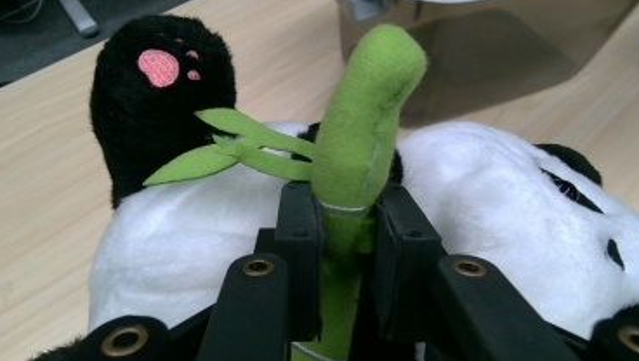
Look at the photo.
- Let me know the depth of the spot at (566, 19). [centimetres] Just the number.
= 26.6
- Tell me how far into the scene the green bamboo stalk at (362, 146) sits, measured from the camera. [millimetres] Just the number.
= 87
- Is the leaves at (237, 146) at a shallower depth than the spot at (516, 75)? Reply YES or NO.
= YES
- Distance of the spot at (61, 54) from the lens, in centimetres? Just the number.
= 140.6
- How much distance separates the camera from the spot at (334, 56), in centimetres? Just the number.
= 36.8
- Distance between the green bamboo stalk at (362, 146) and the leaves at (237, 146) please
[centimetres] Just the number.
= 4.1
